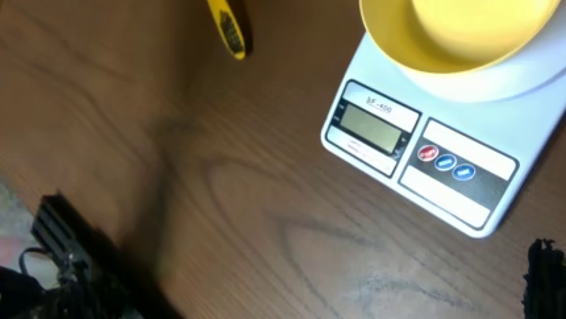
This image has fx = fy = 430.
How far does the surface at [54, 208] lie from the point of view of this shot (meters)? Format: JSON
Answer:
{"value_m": 0.588}
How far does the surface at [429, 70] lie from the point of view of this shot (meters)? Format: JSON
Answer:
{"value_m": 0.247}
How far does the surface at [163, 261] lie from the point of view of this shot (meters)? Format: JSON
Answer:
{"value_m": 0.486}
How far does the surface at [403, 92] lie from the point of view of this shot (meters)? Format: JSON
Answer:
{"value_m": 0.314}
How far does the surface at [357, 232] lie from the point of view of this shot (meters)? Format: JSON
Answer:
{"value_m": 0.354}
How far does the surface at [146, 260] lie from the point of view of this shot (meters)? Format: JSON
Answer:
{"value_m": 0.501}
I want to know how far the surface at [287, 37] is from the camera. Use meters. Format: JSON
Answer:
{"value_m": 0.404}
